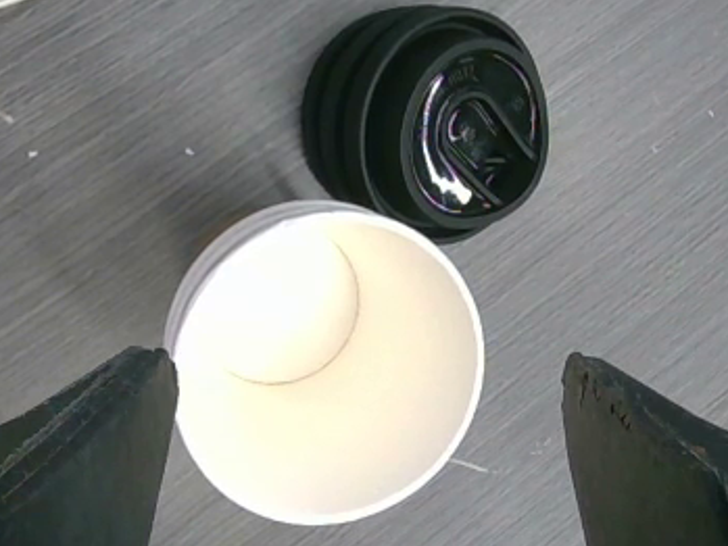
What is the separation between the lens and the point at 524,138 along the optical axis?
1.017ft

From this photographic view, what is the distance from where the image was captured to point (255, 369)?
0.306 metres

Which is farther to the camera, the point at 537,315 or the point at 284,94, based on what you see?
the point at 537,315

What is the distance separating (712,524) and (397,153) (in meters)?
0.209

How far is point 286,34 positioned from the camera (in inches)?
12.47

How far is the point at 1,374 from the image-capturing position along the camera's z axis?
31.0 cm

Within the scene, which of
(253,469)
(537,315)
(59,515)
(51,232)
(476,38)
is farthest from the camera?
(537,315)

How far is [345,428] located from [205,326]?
7.4 cm

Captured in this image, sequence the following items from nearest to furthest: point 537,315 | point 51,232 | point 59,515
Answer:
point 59,515, point 51,232, point 537,315

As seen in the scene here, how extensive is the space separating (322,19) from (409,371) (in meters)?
0.146

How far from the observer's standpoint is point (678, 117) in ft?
1.233

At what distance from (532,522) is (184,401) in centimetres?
24.0

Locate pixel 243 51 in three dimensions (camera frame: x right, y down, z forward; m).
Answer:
(-0.046, -0.085, 0.313)

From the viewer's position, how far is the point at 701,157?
384 millimetres

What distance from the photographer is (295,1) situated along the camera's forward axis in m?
0.315

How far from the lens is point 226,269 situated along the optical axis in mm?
208

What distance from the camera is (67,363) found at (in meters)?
0.317

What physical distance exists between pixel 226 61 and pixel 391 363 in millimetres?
132

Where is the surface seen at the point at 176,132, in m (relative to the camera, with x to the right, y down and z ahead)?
(-0.071, -0.053, 0.312)

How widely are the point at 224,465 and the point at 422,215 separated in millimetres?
119

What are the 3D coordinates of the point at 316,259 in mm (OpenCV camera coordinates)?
(-17, -5, 302)

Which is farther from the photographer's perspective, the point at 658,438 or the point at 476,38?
the point at 476,38
